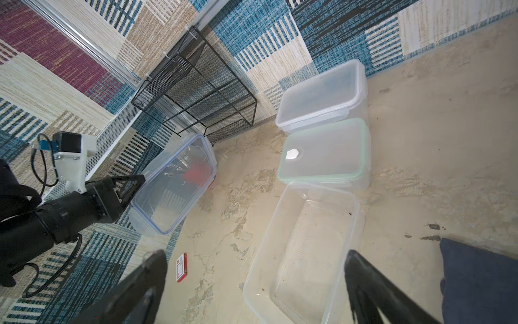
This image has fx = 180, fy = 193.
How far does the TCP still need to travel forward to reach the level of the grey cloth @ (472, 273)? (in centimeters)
8.4 cm ahead.
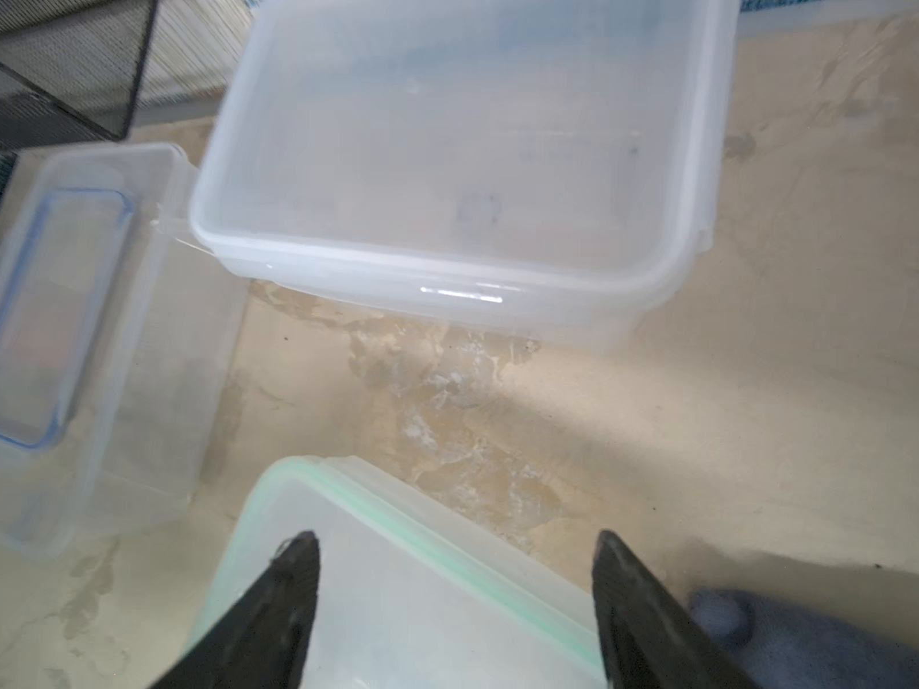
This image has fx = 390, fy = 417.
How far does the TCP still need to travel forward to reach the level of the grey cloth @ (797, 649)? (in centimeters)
2.8 cm ahead.
